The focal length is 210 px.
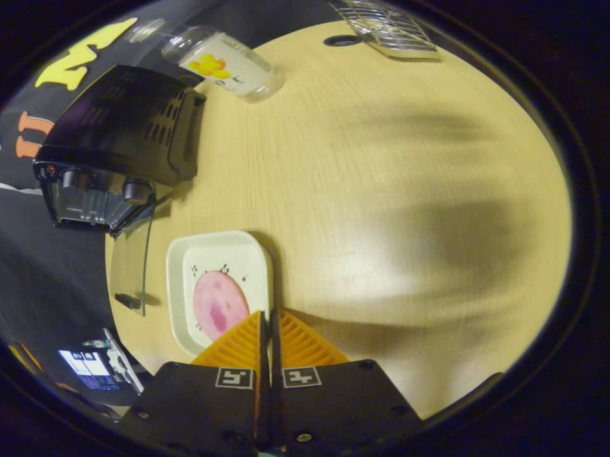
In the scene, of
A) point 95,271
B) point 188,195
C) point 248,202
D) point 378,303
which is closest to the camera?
point 378,303

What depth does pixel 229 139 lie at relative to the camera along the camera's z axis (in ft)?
0.676

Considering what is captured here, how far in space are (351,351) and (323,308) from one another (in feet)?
0.148

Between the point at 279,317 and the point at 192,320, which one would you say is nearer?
the point at 279,317

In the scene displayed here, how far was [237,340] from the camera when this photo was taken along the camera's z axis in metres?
0.099

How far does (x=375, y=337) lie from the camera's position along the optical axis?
0.383ft

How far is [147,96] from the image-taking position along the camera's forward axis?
0.503ft

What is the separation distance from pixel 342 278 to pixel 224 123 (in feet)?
0.796

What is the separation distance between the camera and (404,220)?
0.399ft

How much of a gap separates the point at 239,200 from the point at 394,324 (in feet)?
0.573

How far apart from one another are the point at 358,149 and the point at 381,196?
0.145 feet

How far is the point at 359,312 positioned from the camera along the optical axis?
0.125m

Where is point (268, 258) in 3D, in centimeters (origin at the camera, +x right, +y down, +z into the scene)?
(-2.7, 2.6, 15.0)

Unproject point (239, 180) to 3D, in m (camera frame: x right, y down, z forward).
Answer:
(-0.062, -0.054, 0.189)

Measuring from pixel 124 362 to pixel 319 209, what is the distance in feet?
4.175

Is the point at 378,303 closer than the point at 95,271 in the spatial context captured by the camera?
Yes

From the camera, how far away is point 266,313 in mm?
133

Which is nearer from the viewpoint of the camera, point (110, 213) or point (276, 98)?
point (276, 98)

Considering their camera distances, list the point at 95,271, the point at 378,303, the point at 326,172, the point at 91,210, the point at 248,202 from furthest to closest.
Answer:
1. the point at 95,271
2. the point at 91,210
3. the point at 248,202
4. the point at 326,172
5. the point at 378,303

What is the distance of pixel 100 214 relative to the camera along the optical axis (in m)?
0.298

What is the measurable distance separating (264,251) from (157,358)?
42.5 centimetres

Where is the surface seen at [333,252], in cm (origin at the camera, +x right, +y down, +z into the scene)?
(2.0, 1.8, 14.0)

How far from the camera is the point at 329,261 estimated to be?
14.0 cm
